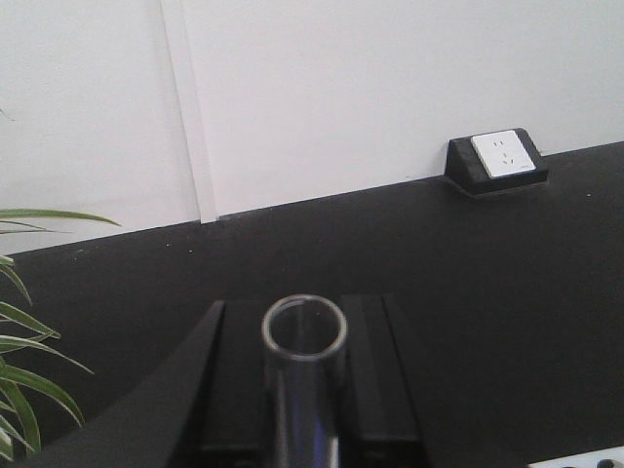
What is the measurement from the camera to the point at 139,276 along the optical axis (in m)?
0.661

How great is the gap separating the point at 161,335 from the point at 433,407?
20.85 inches

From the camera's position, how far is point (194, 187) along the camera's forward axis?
0.754 metres

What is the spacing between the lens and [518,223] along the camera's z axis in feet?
2.394

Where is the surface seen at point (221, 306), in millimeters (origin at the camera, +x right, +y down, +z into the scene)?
(-18, 22, 111)

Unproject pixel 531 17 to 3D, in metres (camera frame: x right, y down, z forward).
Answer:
(0.372, -0.317, 0.782)

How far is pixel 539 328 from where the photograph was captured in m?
0.545

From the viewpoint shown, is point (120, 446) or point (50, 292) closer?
point (120, 446)

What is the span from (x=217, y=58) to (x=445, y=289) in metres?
0.437

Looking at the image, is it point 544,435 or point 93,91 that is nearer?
point 544,435

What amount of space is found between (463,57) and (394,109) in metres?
0.137

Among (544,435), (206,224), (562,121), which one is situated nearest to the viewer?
(544,435)

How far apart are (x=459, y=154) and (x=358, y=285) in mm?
347

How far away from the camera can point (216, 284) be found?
63.8cm

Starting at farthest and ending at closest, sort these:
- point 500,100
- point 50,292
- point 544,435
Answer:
1. point 500,100
2. point 50,292
3. point 544,435

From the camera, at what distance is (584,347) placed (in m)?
0.517

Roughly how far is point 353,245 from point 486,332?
0.738ft

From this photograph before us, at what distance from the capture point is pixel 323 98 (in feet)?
2.454

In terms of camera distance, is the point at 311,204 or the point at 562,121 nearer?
the point at 311,204

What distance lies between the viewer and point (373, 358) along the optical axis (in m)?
0.092

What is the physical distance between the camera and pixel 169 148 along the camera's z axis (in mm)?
715

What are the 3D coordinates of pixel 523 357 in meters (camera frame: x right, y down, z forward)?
(0.233, 0.152, 0.511)

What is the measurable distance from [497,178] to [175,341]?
1.883 ft
